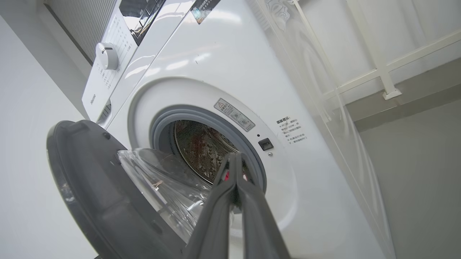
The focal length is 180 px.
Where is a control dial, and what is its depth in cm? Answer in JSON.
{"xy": [106, 56], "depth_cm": 34.8}
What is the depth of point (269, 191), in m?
0.386
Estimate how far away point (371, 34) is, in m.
0.796
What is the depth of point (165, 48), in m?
0.297
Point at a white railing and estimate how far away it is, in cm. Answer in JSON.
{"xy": [381, 68], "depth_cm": 81.2}
